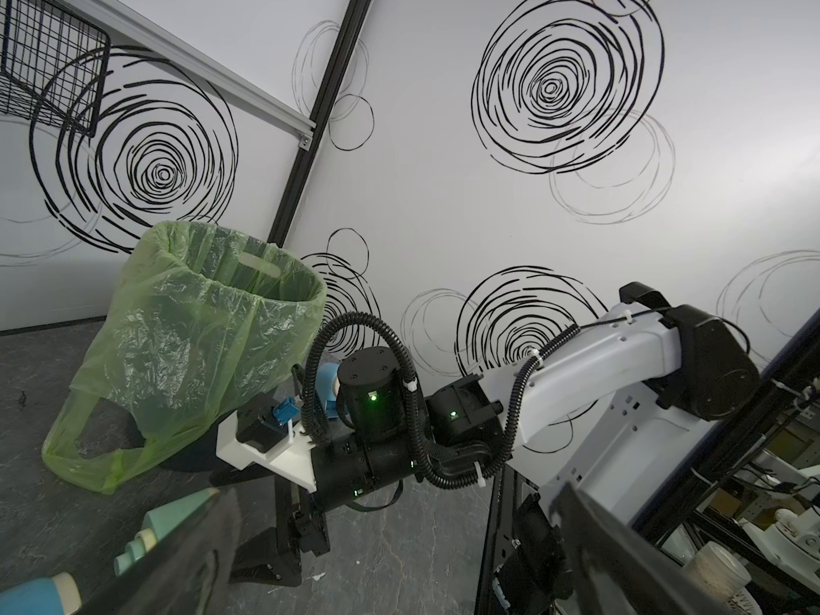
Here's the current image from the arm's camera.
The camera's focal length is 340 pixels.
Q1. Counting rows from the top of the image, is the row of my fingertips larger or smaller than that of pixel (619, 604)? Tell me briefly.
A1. The row number is smaller for the fingertips.

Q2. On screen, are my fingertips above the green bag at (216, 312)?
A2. No.

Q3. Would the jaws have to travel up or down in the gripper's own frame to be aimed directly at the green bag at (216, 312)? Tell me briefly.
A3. You'd move down.

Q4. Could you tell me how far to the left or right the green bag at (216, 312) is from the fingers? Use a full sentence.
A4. Measured sideways from the fingers, the position of the green bag is 171 millimetres left.

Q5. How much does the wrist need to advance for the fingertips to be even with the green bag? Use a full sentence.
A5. To be level with the green bag, the gripper must still advance 230 millimetres.

